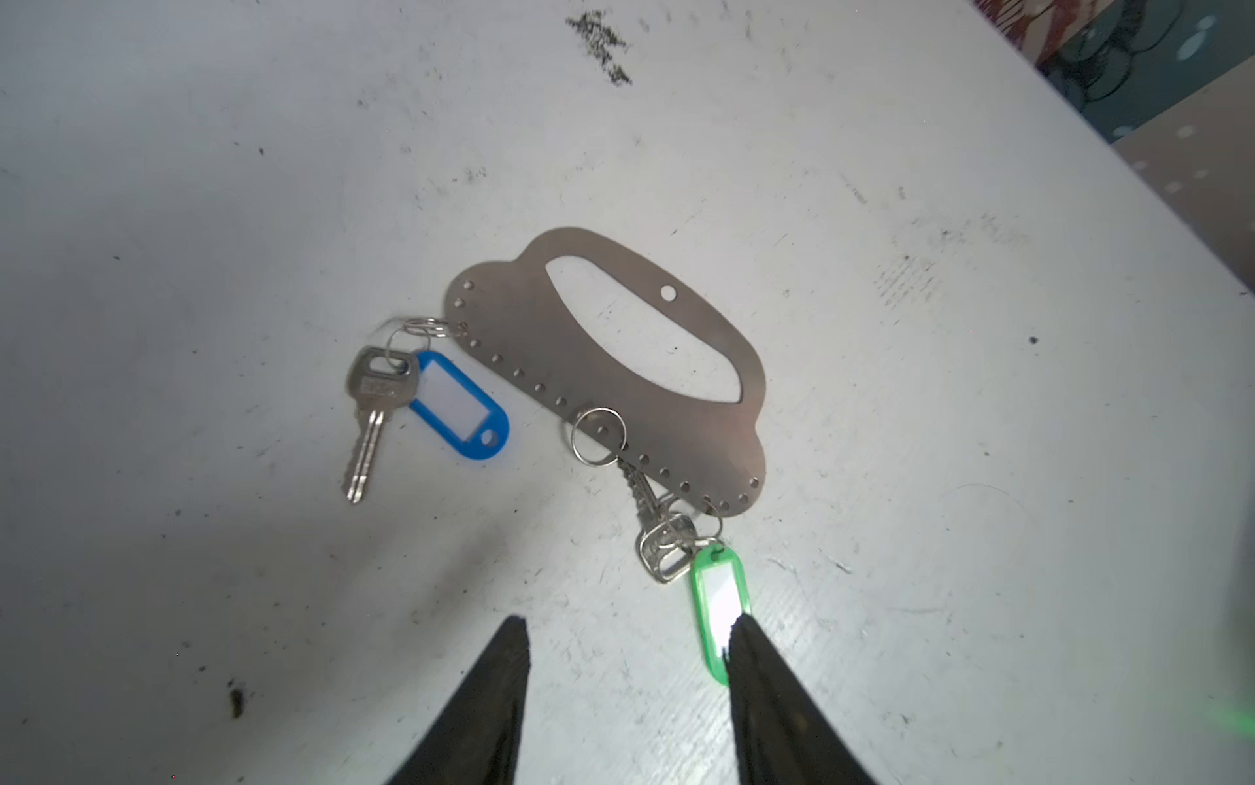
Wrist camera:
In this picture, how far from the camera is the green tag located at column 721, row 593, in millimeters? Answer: about 177 mm
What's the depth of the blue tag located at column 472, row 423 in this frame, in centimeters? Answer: about 17.3 cm
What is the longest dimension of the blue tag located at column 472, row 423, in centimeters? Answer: about 4.2 cm
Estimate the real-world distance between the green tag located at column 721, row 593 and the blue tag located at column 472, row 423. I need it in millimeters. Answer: about 117 mm
